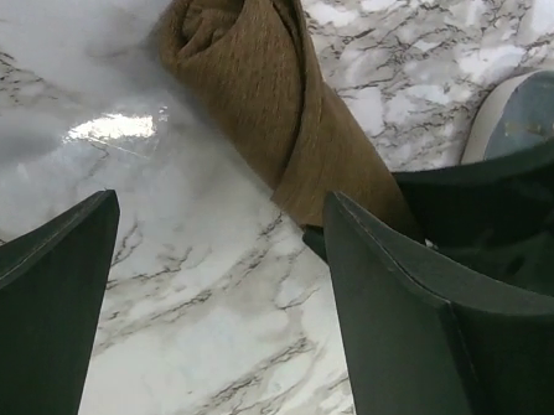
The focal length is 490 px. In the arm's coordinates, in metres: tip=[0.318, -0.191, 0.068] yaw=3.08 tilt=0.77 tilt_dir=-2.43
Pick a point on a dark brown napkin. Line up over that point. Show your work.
Dark brown napkin: pixel (234, 42)
Where the gripper would land: (147, 151)
Gap right in the image ≈ 0.021 m
Gap up in the image ≈ 0.044 m
Image right, in the arm's axes = (cos(yaw), sin(yaw)) = (cos(3.08), sin(3.08)) = (-0.998, 0.062)
Image up, in the arm's axes = (-sin(yaw), cos(yaw)) = (-0.062, -0.998)
Move = gap right * image right + gap up * image up = 0.021 * (-0.998, 0.062) + 0.044 * (-0.062, -0.998) = (-0.024, -0.043) m
Goal = tip + move = (0.318, -0.191) + (-0.024, -0.043) = (0.294, -0.234) m
Distance to move = sqrt((-0.024)^2 + (-0.043)^2) = 0.049 m
Lined up before moving (within 0.02 m)? 0.049 >= 0.02, so no
